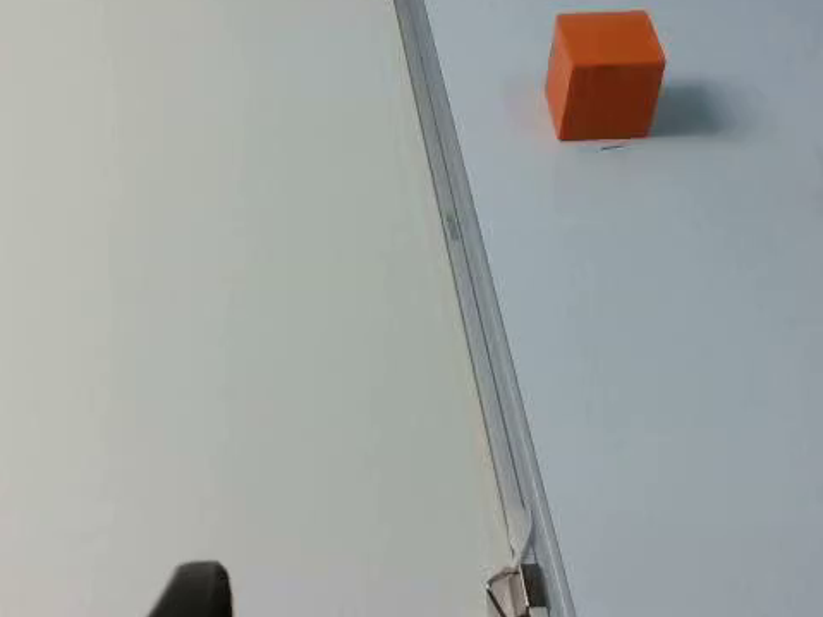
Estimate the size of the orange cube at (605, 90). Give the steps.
Real size: about 6.9 cm
Edge pixels: (603, 12), (607, 139)
Size in pixels = sqrt((607 - 603)^2 + (139 - 12)^2) = 127 px
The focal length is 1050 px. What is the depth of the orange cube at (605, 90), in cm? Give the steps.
Depth = focal length * real size / size in pixels = 1050 * 6.9 / 127 = 57.0 cm
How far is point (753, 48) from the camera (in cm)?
65.5
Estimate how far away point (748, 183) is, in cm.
57.4
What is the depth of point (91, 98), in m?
0.65
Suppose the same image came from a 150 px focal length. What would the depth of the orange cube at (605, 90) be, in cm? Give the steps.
Depth = focal length * real size / size in pixels = 150 * 6.9 / 127 = 8.1 cm
